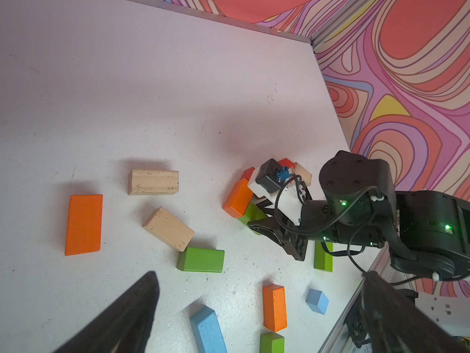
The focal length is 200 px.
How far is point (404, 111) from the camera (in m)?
0.63
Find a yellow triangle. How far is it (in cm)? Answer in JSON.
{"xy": [389, 106], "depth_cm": 65.7}
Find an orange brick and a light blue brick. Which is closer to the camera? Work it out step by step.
Orange brick: pixel (84, 220), depth ≈ 22.6 cm
Light blue brick: pixel (318, 301), depth ≈ 41.0 cm
Compare the depths: 22.6 < 41.0
Closer to the camera: orange brick
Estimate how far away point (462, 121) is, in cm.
54.3
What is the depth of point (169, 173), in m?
0.29
